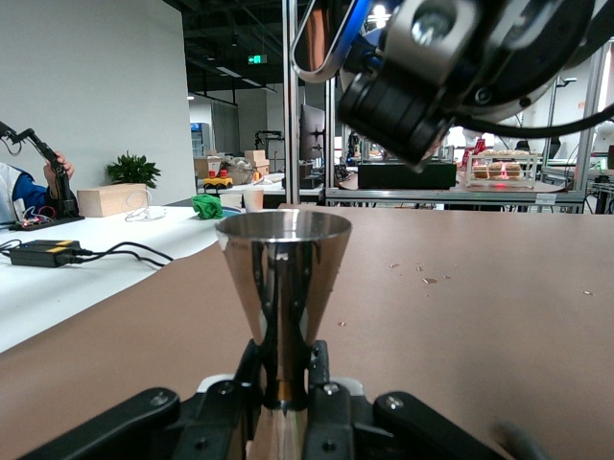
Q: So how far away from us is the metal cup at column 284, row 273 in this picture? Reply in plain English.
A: Depth: 11.2 cm.
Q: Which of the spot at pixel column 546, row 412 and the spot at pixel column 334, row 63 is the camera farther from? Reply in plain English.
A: The spot at pixel column 546, row 412, I'd say.
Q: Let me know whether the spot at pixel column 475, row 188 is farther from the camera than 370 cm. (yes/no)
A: No.
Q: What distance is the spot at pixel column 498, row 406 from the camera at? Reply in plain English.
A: Depth: 30.2 cm.
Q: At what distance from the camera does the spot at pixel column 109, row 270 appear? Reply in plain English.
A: The camera is 68.8 cm from the spot at pixel column 109, row 270.
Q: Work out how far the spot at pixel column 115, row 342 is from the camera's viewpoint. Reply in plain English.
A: Looks like 41.0 cm.
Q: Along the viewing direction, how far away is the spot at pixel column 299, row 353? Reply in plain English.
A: Depth: 12.8 cm.
